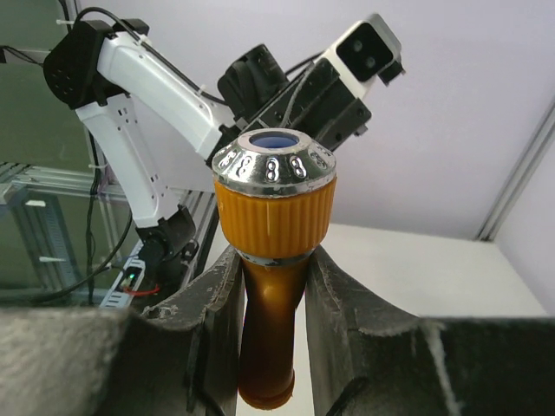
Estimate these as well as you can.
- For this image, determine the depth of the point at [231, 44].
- 69.4 cm.
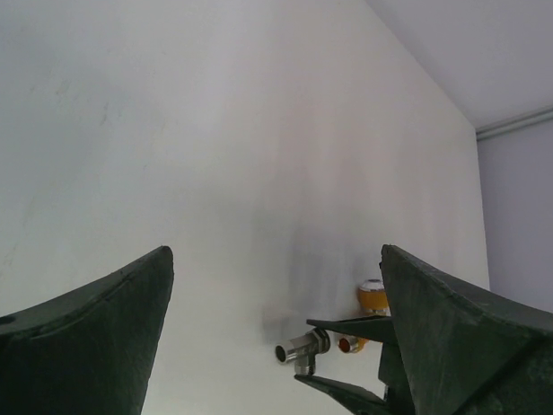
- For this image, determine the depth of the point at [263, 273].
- 35.5 cm.
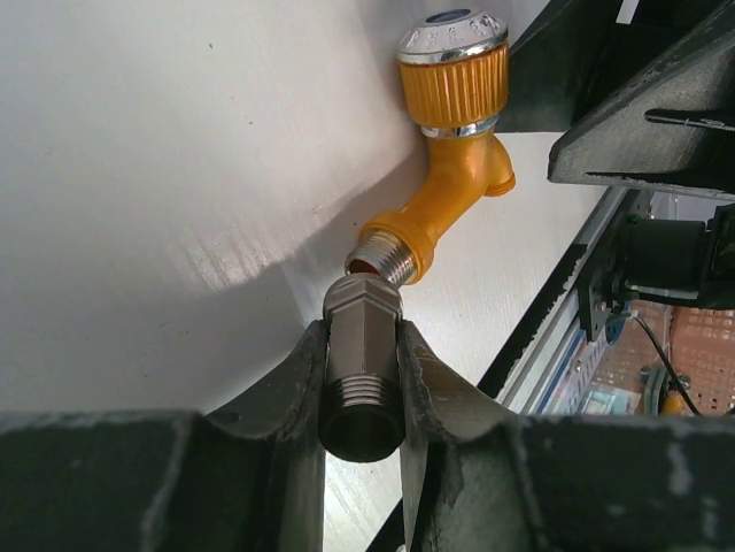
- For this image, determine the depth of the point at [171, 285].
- 11.5 cm.
